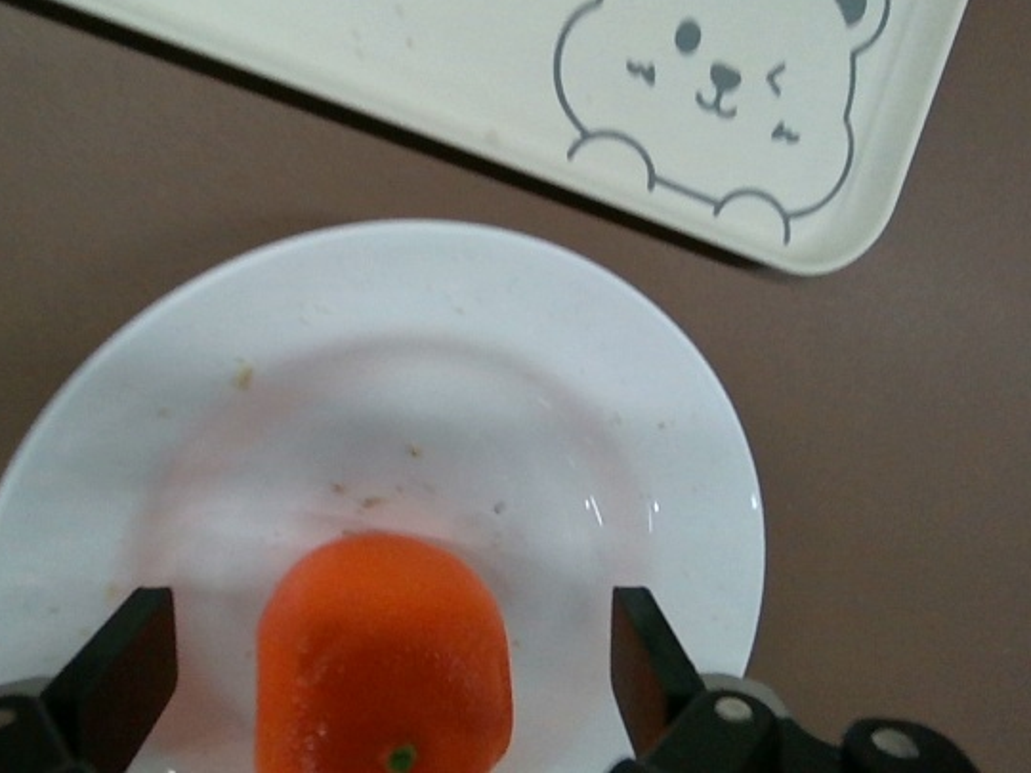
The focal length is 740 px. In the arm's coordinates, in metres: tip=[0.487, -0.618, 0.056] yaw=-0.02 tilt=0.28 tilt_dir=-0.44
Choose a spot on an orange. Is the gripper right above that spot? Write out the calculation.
Orange: pixel (382, 638)
Where the gripper would land: (356, 492)
Error right in the image ~ -0.002 m
Error up in the image ~ -0.016 m
Image right, in the arm's axes = (cos(yaw), sin(yaw)) = (cos(-0.02), sin(-0.02)) = (1.000, -0.020)
Image up, in the arm's axes = (-sin(yaw), cos(yaw)) = (0.020, 1.000)
Move = error right * image right + error up * image up = -0.002 * (1.000, -0.020) + (-0.016) * (0.020, 1.000) = (-0.002, -0.016) m
New position = tip + move = (0.487, -0.618) + (-0.002, -0.016) = (0.485, -0.634) m
Distance to move = sqrt((-0.002)**2 + (-0.016)**2) = 0.016 m
Lined up (within 0.02 m)? 0.016 < 0.02, so yes
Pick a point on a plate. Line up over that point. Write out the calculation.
Plate: pixel (459, 386)
Where the gripper would land: (356, 492)
Error right in the image ~ 0.031 m
Error up in the image ~ 0.031 m
Image right, in the arm's axes = (cos(yaw), sin(yaw)) = (cos(-0.02), sin(-0.02)) = (1.000, -0.020)
Image up, in the arm's axes = (-sin(yaw), cos(yaw)) = (0.020, 1.000)
Move = error right * image right + error up * image up = 0.031 * (1.000, -0.020) + 0.031 * (0.020, 1.000) = (0.032, 0.030) m
New position = tip + move = (0.487, -0.618) + (0.032, 0.030) = (0.519, -0.588) m
Distance to move = sqrt(0.032**2 + 0.030**2) = 0.044 m
Lined up already (within 0.02 m)? 0.044 >= 0.02, so no
